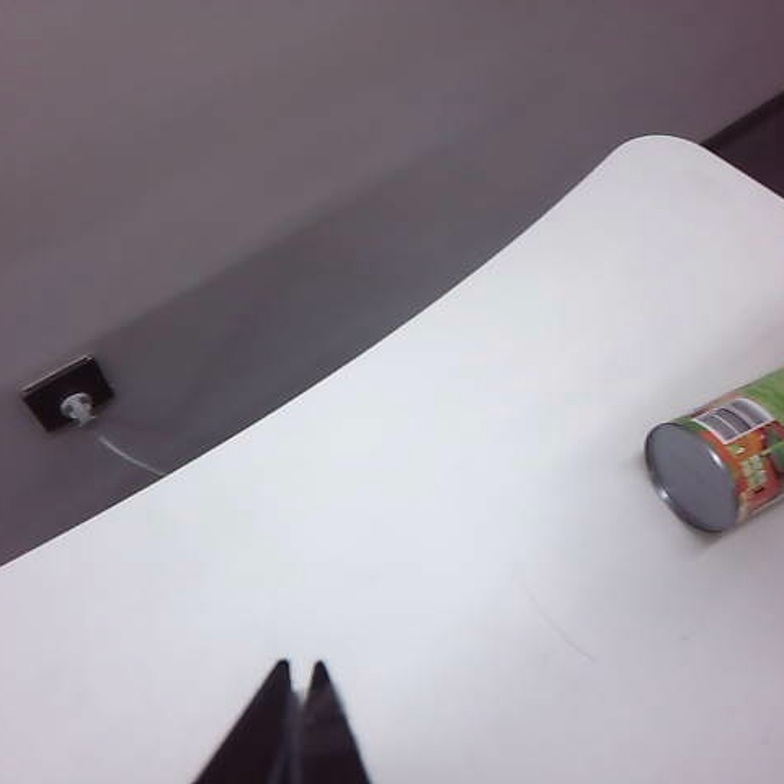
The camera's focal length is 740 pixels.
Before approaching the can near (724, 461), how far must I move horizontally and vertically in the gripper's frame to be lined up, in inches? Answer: Shift 7.5 in right and 5.5 in down.
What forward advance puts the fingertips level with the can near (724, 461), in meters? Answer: The can near (724, 461) is 0.260 m ahead.
